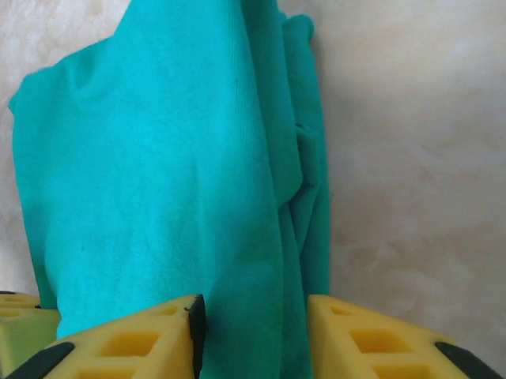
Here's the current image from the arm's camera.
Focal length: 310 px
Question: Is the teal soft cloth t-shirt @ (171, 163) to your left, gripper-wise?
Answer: Yes.

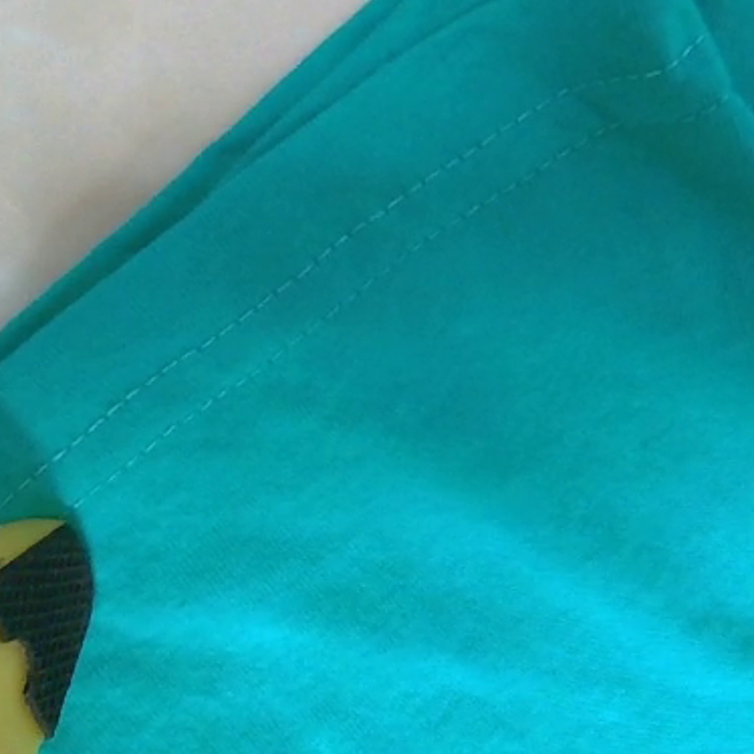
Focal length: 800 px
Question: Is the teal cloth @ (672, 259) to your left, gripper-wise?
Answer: No.

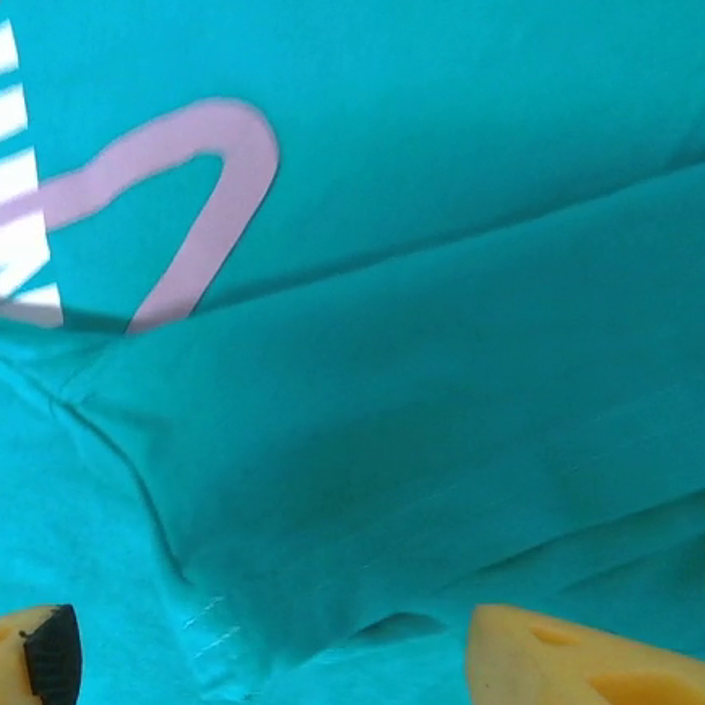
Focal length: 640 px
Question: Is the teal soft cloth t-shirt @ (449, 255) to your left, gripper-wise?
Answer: No.

